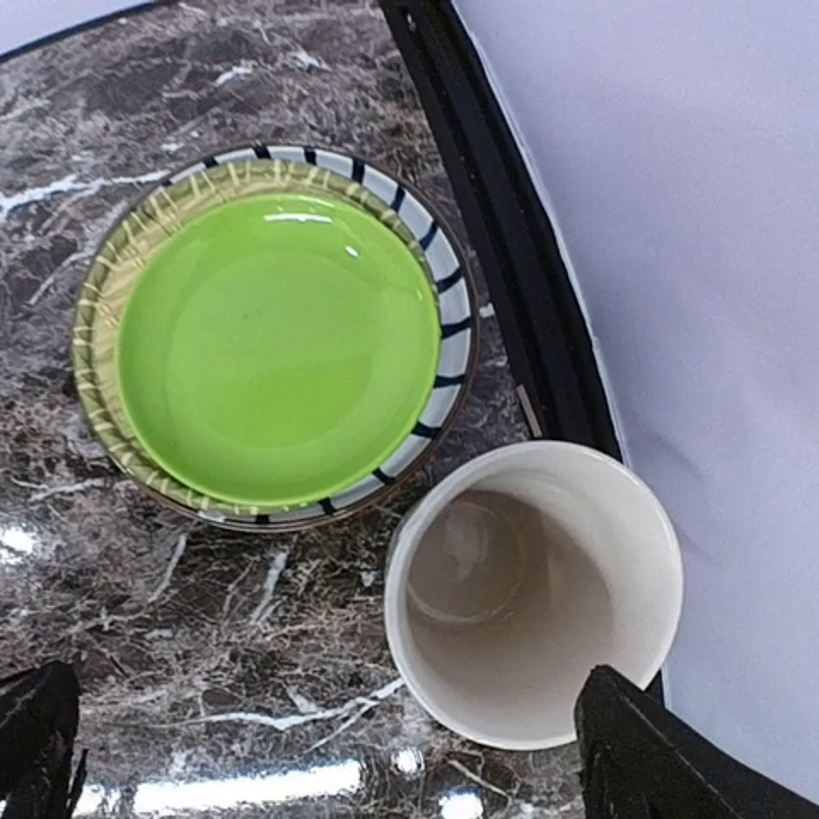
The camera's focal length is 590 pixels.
**Question:** Is the gripper pointing at the lime-green plate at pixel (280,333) tightly enough, meaning within 11 mm? Write 1 for yes and 0 for no.
**Answer:** 0

**Question:** How far left or right should I steer the arm to line up with the mug at pixel (534,567)?
**Answer:** right: 102 mm

